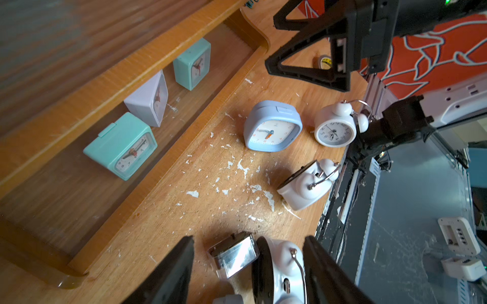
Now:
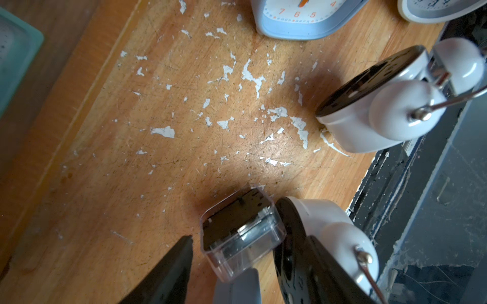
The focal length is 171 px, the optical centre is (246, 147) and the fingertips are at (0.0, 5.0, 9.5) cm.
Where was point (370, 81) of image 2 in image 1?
[297, 173]
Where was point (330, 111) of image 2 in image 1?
[282, 186]
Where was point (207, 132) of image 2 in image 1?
[216, 195]
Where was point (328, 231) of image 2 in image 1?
[279, 245]
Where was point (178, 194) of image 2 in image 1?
[194, 234]
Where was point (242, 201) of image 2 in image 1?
[234, 237]
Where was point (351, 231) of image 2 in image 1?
[290, 243]
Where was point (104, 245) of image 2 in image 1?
[142, 266]
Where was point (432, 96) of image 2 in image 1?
[314, 180]
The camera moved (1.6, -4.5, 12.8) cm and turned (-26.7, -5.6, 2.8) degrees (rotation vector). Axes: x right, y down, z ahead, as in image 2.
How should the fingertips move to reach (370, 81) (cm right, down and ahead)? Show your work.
Same point in image 1: (297, 173)
Lens distortion: small
Without the rotation = (297, 173) rotated by (26.7, 5.6, -2.8) degrees = (318, 87)
Parallax in x = 318 − 370 = -52 px
Pixels from centre = 318 − 246 = 72 px
Depth = (focal length × move right − pixels from centre × move ahead) / parallax = (171 × 1.6 − 72 × 12.8) / (-52) = (273.6 − 921.6) / (-52) = -648 / (-52) = 12.5 cm
Right of the camera ≈ 9.1 cm
Down from the camera ≈ -4.5 cm
Offset = (right, down, depth) − fingertips = (9.1, -4.5, 12.5) − (0.0, 5.0, 9.5) = (9.1, -9.5, 3.0) cm
Would closing now pinch that exact spot? no
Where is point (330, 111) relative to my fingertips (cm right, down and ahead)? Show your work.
Same point in image 1: (282, 186)
Lens distortion: small
Without the rotation = (282, 186) rotated by (26.7, 5.6, -2.8) degrees = (300, 102)
Parallax in x = 300 − 330 = -30 px
Pixels from centre = 300 − 246 = 54 px
Depth = (focal length × move right − pixels from centre × move ahead) / parallax = (171 × 1.6 − 54 × 12.8) / (-30) = (273.6 − 691.2) / (-30) = -417.6 / (-30) = 13.9 cm
Right of the camera ≈ 6.8 cm
Down from the camera ≈ -2.7 cm
Offset = (right, down, depth) − fingertips = (6.8, -2.7, 13.9) − (0.0, 5.0, 9.5) = (6.8, -7.7, 4.4) cm
Would closing now pinch that exact spot? no
